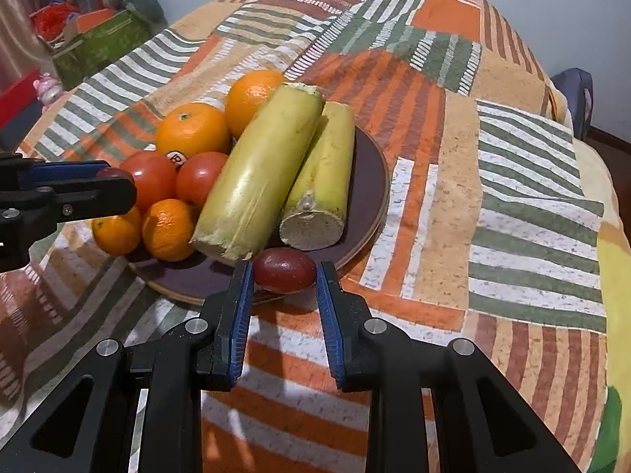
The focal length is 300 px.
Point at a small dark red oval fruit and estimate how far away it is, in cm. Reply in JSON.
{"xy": [280, 270], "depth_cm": 11.5}
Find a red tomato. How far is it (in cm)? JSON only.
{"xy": [153, 173], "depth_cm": 17.4}
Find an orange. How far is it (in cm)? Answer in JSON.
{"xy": [246, 95], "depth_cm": 19.6}
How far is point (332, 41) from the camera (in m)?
0.352
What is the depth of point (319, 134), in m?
0.177
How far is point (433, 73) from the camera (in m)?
0.301
